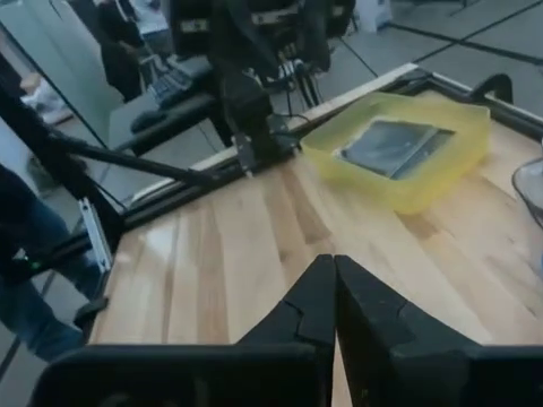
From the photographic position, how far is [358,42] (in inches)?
173.50

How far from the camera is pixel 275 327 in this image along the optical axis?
64mm

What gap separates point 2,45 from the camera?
3.57 m

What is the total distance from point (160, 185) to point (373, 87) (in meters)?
0.56

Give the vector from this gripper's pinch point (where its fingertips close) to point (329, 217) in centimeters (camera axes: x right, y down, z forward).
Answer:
(7.3, 0.3, 45.3)

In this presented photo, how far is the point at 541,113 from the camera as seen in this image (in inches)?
79.86

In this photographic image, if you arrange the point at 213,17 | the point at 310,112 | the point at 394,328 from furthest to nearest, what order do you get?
the point at 310,112, the point at 213,17, the point at 394,328

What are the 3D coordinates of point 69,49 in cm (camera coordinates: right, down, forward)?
(-203.3, -156.2, 382.8)

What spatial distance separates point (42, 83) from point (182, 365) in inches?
177.19

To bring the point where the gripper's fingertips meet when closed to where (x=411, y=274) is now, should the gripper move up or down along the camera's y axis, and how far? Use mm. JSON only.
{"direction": "down", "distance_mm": 63}

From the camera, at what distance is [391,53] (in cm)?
364.9

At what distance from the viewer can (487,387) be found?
3.4cm

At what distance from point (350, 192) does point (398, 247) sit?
0.504ft

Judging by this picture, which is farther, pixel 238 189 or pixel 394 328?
pixel 238 189

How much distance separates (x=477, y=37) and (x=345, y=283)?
389.5 cm

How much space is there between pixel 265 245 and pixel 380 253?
0.19m

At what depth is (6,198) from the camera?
3.980 ft

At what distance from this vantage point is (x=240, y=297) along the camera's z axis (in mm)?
507

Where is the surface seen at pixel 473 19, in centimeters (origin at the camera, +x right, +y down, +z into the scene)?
(202.1, -184.0, 351.0)

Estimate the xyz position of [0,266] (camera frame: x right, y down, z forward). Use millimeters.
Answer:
(-571, 133, 808)

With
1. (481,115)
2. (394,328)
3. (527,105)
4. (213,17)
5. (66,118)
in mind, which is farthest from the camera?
(66,118)

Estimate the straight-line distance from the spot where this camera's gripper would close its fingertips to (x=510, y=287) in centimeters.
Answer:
33.8

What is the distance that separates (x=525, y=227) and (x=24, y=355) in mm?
2544

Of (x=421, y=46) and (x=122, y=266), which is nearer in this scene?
(x=122, y=266)

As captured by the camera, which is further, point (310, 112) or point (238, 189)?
point (310, 112)

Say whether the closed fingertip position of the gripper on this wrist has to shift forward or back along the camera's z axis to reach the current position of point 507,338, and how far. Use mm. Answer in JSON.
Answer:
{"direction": "forward", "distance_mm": 209}

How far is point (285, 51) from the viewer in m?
0.36
